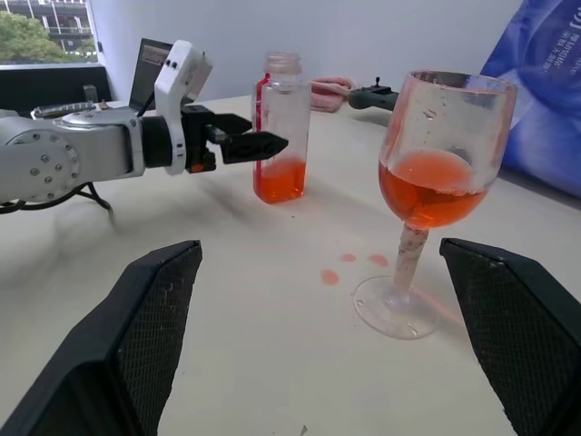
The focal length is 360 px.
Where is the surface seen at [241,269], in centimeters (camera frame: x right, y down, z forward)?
(-4.1, 4.6, 31.9)

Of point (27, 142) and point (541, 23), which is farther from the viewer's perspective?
point (541, 23)

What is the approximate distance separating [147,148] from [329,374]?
0.867 ft

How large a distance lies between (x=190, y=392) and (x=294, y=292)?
0.113m

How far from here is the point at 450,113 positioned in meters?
0.194

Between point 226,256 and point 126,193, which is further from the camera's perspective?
point 126,193

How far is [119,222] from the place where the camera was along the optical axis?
14.72 inches

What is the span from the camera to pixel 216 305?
279mm

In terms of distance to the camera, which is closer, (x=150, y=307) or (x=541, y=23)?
(x=150, y=307)

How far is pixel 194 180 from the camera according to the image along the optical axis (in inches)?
18.48

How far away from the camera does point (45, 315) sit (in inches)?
10.29

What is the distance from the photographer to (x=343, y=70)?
2.894ft

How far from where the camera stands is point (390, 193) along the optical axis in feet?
0.766

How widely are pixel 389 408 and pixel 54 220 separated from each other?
36.0cm

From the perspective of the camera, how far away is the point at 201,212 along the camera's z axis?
1.313 ft

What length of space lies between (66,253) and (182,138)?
0.153 metres

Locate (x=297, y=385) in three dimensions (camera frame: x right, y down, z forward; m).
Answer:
(0.007, 0.106, 0.224)

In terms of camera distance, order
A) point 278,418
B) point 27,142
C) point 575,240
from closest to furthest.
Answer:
point 278,418 → point 27,142 → point 575,240

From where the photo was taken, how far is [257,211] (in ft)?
1.343

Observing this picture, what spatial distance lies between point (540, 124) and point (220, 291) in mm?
469

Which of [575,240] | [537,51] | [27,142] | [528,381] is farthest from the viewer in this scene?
[537,51]

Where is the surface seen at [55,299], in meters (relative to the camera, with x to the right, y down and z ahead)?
(-0.180, 0.063, 0.275)

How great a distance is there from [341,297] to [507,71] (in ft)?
1.472
